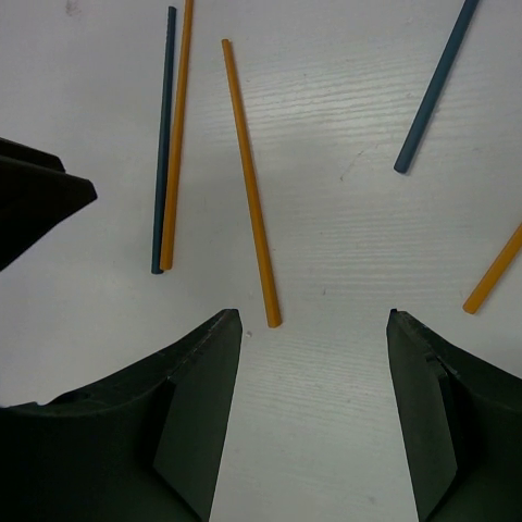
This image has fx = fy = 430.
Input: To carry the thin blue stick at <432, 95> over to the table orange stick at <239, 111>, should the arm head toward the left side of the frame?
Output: Yes.
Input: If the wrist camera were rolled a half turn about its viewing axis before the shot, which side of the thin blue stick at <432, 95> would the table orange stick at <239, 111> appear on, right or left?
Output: Right.
